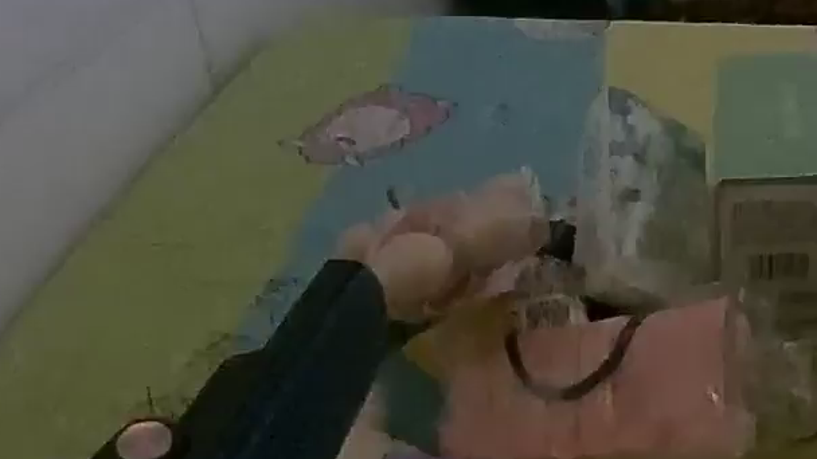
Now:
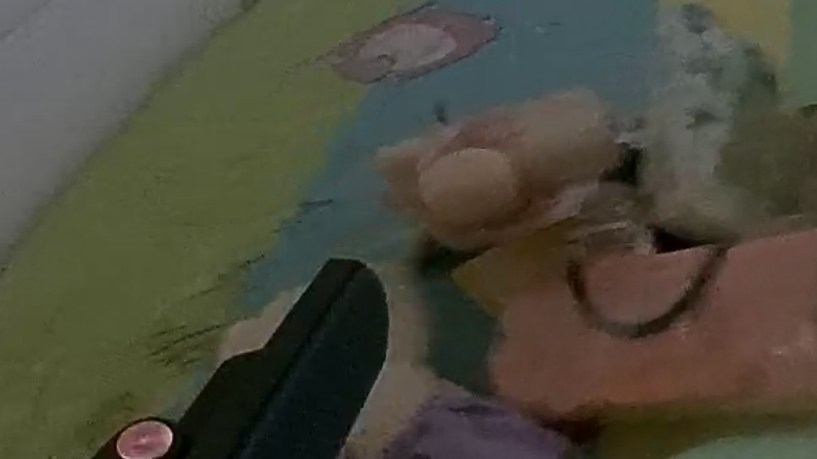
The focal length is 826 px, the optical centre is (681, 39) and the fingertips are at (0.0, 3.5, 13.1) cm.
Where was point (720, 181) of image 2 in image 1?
[645, 254]
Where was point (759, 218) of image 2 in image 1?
[682, 286]
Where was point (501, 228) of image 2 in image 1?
[445, 304]
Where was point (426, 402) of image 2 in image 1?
out of view
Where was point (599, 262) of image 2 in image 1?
[534, 332]
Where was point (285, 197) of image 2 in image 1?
[254, 276]
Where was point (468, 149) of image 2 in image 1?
[411, 234]
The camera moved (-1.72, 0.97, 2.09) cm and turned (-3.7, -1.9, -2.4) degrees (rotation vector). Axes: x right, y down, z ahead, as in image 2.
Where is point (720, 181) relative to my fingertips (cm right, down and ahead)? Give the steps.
In image 1: (645, 254)
Lens distortion: small
Corrected for the turn = (645, 254) rotated by (3.7, 1.9, 2.4) degrees = (665, 197)
Disparity in x = 665 - 720 = -55 px
Pixels from centre = 665 - 681 = -16 px
Depth = (focal length × move right - pixels from centre × move ahead) / disparity = (826 × (-1.72) - (-16) × 2.09) / (-55) = (-1420.72 - (-33.44)) / (-55) = -1387.28 / (-55) = 25.2 cm
Right of the camera = (x - centre x) × depth / focal length = (720 - 681) × 25.2 / 826 = 1.2 cm
Down from the camera = (y - centre y) × depth / focal length = (181 - 39) × 25.2 / 826 = 4.3 cm
Offset = (right, down, depth) - fingertips = (1.2, 4.3, 25.2) - (0.0, 3.5, 13.1) = (1.2, 0.8, 12.1) cm
Would closing now pinch that exact spot? no
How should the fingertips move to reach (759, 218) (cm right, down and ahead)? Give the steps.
In image 1: (682, 286)
Lens distortion: small
Corrected for the turn = (682, 286) rotated by (3.7, 1.9, 2.4) degrees = (700, 229)
Disparity in x = 700 - 759 = -59 px
Pixels from centre = 700 - 681 = 19 px
Depth = (focal length × move right - pixels from centre × move ahead) / disparity = (826 × (-1.72) - 19 × 2.09) / (-59) = (-1420.72 - 39.71) / (-59) = -1460.43 / (-59) = 24.8 cm
Right of the camera = (x - centre x) × depth / focal length = (759 - 681) × 24.8 / 826 = 2.3 cm
Down from the camera = (y - centre y) × depth / focal length = (218 - 39) × 24.8 / 826 = 5.4 cm
Offset = (right, down, depth) - fingertips = (2.3, 5.4, 24.8) - (0.0, 3.5, 13.1) = (2.3, 1.9, 11.7) cm
Would closing now pinch that exact spot? no
